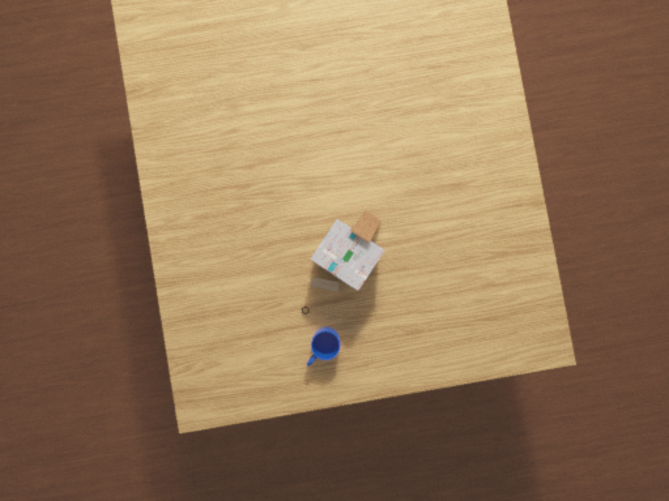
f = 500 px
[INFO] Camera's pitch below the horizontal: 88°
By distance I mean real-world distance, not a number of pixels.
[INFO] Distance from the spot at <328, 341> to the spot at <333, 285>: 0.146 m
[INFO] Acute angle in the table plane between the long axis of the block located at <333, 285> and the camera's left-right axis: 11°
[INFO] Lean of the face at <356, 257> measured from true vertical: 90°
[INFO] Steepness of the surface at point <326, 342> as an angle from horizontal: 0°
